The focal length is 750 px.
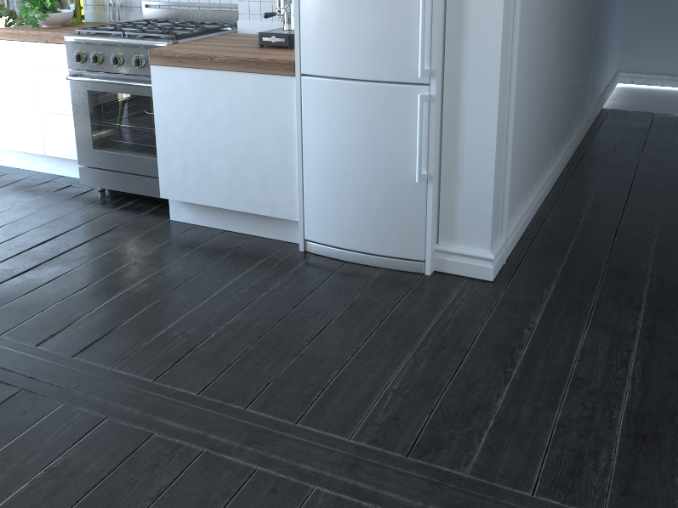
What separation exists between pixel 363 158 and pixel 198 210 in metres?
1.02

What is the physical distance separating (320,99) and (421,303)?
0.94 m

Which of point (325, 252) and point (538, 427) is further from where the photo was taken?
point (325, 252)

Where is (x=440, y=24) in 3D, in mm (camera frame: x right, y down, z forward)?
(392, -884, 2805)

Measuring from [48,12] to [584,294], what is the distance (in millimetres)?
3362

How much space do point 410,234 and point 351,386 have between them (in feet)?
2.95

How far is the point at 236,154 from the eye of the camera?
341 centimetres

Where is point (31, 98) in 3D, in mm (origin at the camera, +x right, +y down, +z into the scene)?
(-1805, -905, 4308)

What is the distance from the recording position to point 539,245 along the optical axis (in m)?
3.49

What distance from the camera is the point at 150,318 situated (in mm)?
2878

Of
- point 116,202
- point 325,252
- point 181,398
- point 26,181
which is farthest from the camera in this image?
point 26,181

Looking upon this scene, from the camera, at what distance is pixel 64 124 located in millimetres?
4266

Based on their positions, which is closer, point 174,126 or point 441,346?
point 441,346

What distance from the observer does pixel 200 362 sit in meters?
2.60

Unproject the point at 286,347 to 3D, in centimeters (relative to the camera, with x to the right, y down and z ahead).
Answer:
(-18, 32, 268)

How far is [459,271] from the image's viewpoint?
3.19 m

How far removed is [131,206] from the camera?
4002mm

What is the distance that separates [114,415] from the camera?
7.63 feet

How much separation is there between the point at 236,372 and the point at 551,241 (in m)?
1.72

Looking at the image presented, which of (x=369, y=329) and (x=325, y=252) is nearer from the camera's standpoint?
(x=369, y=329)

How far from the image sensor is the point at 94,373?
8.32ft

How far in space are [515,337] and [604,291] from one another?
568 mm

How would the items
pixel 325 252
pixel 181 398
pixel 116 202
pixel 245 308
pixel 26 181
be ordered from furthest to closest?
pixel 26 181 > pixel 116 202 > pixel 325 252 > pixel 245 308 > pixel 181 398
